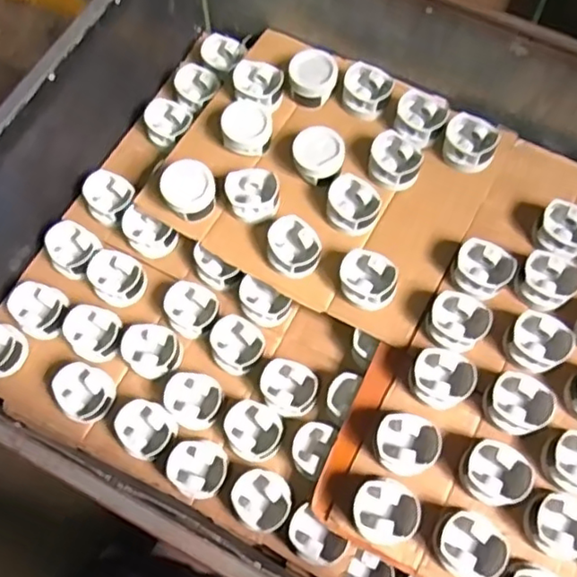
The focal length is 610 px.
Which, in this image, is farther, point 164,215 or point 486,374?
point 164,215

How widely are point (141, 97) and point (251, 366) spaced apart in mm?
493

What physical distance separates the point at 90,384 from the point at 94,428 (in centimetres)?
6.2

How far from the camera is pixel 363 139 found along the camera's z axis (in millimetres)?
944

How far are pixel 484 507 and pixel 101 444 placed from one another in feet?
1.661

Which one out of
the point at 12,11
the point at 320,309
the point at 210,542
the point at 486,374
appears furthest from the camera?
the point at 12,11

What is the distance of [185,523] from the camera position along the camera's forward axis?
0.596m

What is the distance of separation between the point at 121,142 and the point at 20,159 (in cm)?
21.8

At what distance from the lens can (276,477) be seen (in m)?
0.801

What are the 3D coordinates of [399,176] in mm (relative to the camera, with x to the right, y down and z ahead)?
(161, -162, 890)

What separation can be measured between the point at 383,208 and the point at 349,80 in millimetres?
213

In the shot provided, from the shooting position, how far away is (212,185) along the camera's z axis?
875 mm

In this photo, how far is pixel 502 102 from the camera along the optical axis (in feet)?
3.069

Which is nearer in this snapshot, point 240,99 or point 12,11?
point 240,99

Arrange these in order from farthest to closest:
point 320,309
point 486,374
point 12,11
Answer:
point 12,11, point 320,309, point 486,374

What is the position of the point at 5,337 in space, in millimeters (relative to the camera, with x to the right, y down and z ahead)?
(-403, 70, 872)

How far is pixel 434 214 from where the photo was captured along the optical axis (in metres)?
0.898

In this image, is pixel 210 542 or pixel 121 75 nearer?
pixel 210 542

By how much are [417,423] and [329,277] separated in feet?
0.779

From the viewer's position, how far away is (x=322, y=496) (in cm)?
76.4

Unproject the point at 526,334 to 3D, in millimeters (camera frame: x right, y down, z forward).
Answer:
(308, 60, 791)

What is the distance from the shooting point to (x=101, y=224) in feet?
3.109

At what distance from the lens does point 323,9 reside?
0.965 metres
